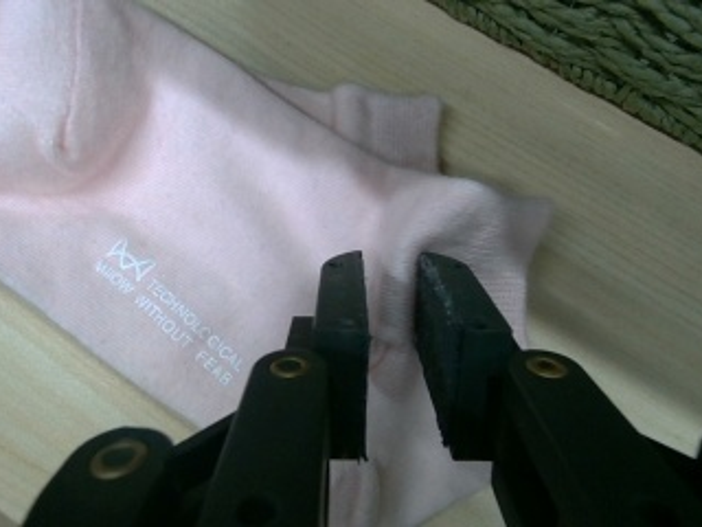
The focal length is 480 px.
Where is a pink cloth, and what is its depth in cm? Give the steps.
Pixel: (152, 183)
Opposite edges: (104, 358), (296, 88)
Apparent span = sqrt((296 - 104)^2 + (358 - 88)^2) = 331 px
Physical span ≈ 8.2 cm
Depth = focal length * physical span / apparent span = 480 * 8.2 / 331 = 11.9 cm
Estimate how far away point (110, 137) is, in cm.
11.3
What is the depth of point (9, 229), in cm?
11.2
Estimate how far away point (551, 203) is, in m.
0.127
